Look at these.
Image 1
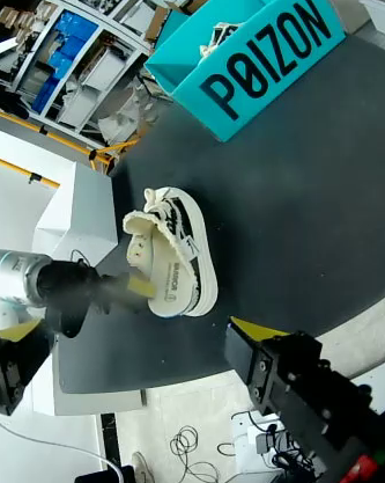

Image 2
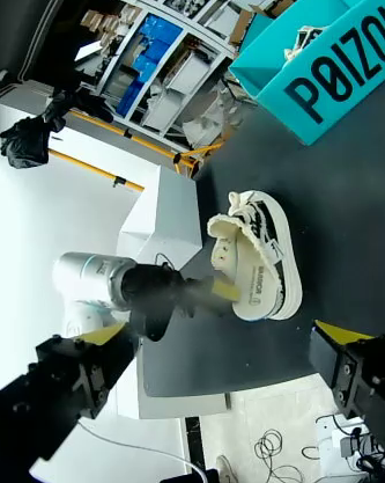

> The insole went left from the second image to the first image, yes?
yes
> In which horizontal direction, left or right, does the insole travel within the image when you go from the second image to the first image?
left
